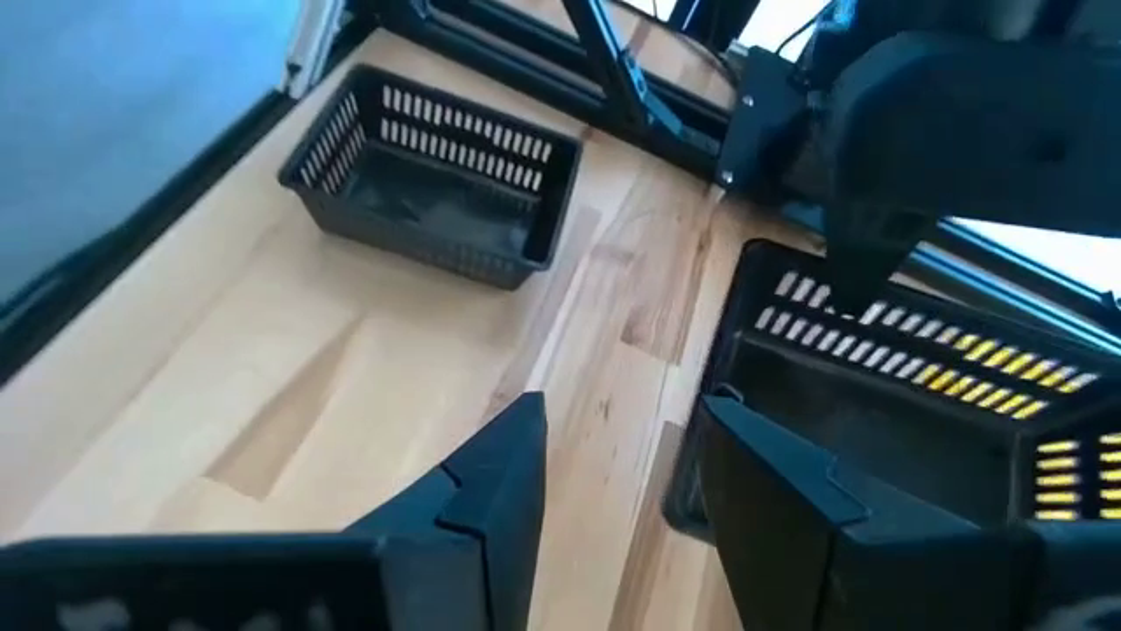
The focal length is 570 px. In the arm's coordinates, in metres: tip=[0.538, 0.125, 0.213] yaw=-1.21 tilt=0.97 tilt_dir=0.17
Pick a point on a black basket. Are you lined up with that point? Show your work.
Black basket: pixel (426, 176)
Spot straight below the gripper: (475, 583)
Gap right in the picture ≈ -0.061 m
Gap up in the picture ≈ 0.254 m
Picture right, in the arm's axes = (cos(yaw), sin(yaw)) = (cos(-1.21), sin(-1.21)) = (0.353, -0.936)
Picture up, in the arm's axes = (-sin(yaw), cos(yaw)) = (0.936, 0.353)
Move = gap right × picture right + gap up × picture up = -0.061 × (0.353, -0.936) + 0.254 × (0.936, 0.353) = (0.216, 0.147) m
New position = tip + move = (0.538, 0.125) + (0.216, 0.147) = (0.754, 0.272) m
Length of the move = √(0.216² + 0.147²) = 0.261 m
Lined up (within 0.02 m)? 0.261 ≥ 0.02, so no
